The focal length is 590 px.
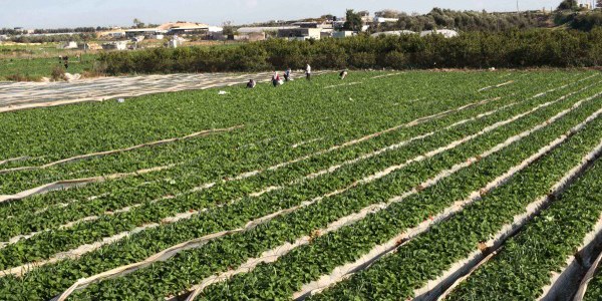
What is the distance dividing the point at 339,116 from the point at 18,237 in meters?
13.8

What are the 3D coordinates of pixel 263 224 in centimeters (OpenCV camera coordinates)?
(-65, 127, 1015)

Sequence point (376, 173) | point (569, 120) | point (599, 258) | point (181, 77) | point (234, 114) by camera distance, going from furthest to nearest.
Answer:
point (181, 77), point (234, 114), point (569, 120), point (376, 173), point (599, 258)

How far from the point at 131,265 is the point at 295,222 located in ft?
9.53

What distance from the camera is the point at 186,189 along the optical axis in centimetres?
1290

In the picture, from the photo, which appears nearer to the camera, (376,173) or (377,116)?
(376,173)

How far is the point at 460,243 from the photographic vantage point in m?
9.05

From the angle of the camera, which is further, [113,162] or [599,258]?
[113,162]

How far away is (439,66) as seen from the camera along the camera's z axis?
48.9m

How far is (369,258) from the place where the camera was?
9.08 metres

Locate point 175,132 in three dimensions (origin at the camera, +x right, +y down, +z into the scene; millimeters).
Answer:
(-4153, -579, 19484)

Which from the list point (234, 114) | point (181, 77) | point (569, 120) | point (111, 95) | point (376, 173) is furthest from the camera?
point (181, 77)

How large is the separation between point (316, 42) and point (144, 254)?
156 feet

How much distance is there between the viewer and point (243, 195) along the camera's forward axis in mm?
12312

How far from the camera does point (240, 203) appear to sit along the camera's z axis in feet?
37.4

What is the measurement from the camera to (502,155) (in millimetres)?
14891

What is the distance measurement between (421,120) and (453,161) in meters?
6.72

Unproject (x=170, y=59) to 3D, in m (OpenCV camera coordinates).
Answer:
(-12.20, -8.46, 55.06)

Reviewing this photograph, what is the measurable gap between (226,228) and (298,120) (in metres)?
11.4

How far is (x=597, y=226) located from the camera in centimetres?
992

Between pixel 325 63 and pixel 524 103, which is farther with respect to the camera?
pixel 325 63

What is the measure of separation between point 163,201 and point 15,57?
74056 mm

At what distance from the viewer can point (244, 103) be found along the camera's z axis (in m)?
26.8
